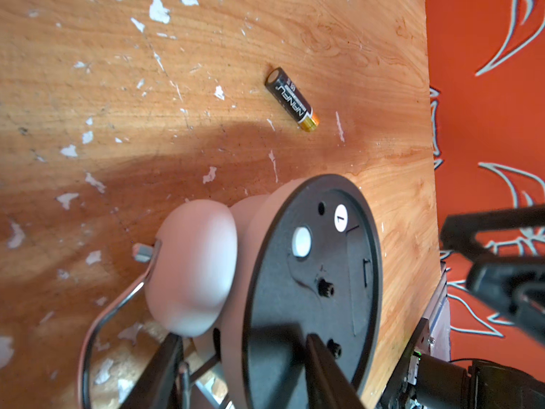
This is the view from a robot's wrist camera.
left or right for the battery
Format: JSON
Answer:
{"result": "right"}
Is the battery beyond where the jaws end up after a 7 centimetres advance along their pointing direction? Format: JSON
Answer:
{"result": true}
